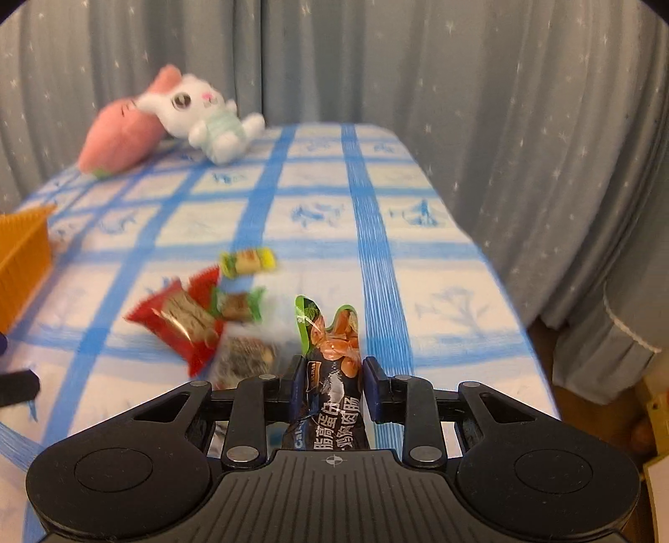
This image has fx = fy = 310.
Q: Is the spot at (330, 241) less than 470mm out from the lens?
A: yes
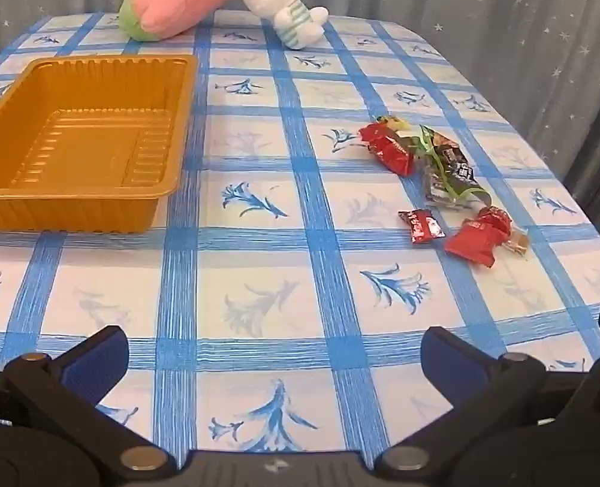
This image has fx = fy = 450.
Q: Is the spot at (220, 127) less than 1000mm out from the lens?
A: yes
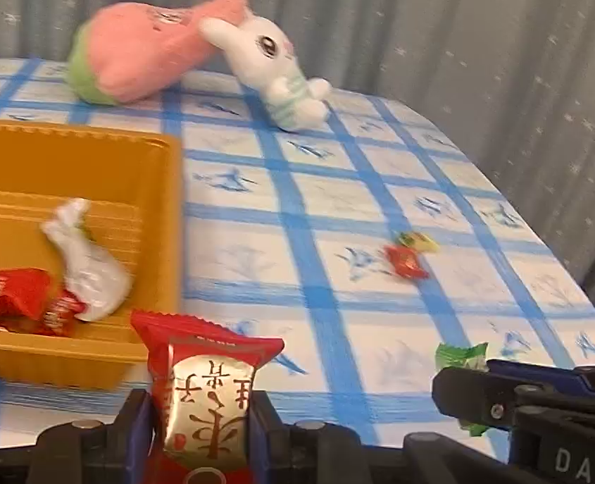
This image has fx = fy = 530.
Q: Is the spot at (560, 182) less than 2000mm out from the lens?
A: yes
